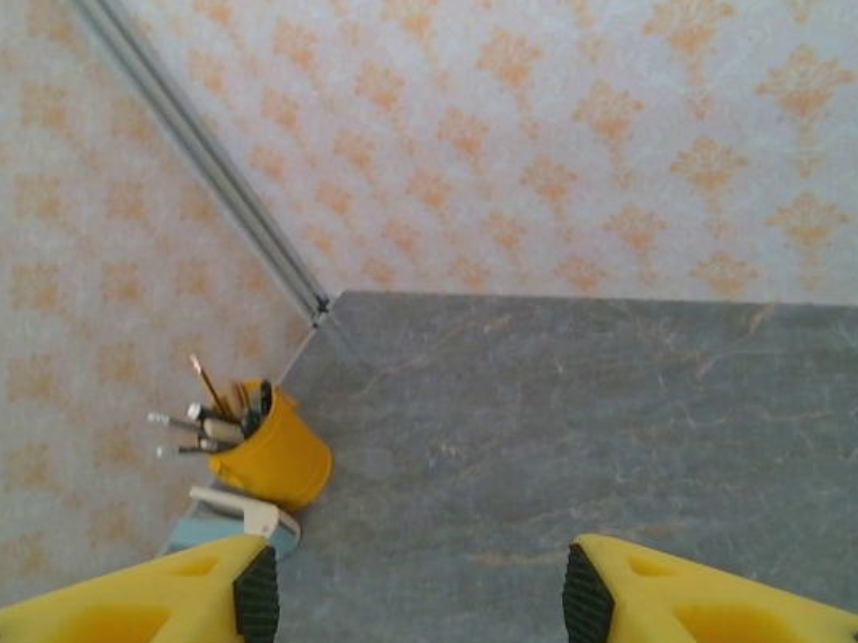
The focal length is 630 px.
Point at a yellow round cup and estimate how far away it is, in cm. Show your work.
Pixel: (285, 464)
Opposite edges: (246, 492), (307, 428)
Apparent size = sqrt((307 - 246)^2 + (492 - 428)^2) = 88 px
Physical size: about 8.9 cm
Depth = focal length * physical size / apparent size = 630 * 8.9 / 88 = 63.7 cm
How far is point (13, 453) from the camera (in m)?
0.651
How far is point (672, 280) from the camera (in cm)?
63.4
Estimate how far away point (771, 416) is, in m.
0.521
